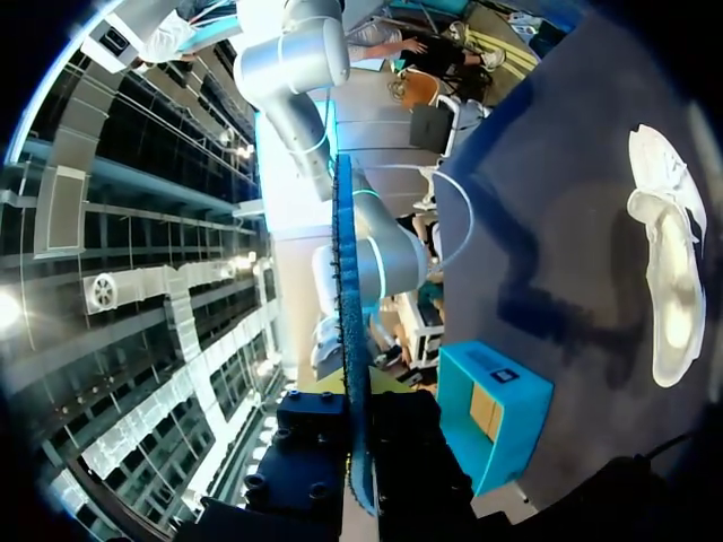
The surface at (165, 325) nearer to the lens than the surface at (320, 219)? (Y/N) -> N
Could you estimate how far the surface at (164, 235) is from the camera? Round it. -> 3.7 meters
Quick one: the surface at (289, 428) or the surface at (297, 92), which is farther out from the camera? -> the surface at (297, 92)
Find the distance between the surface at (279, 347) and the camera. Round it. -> 6.7 meters
